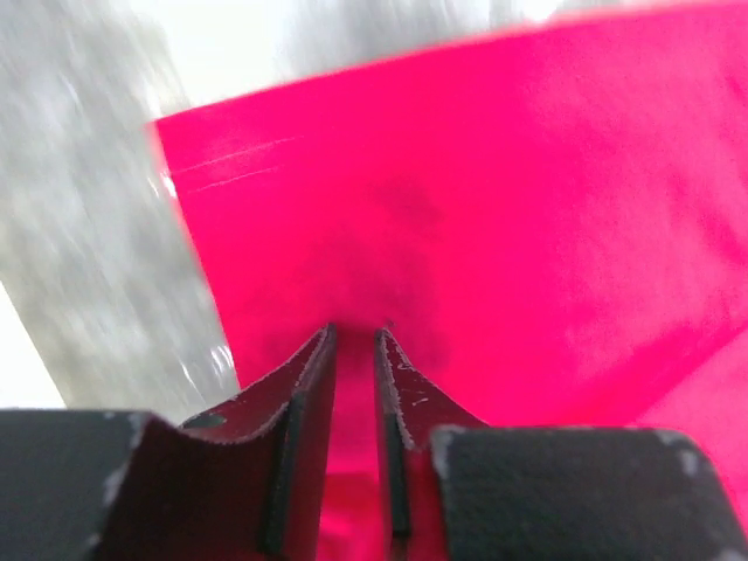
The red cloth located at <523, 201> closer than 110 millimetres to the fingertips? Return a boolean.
True
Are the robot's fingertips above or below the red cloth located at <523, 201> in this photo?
Below
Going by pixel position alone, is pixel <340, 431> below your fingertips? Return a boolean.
True
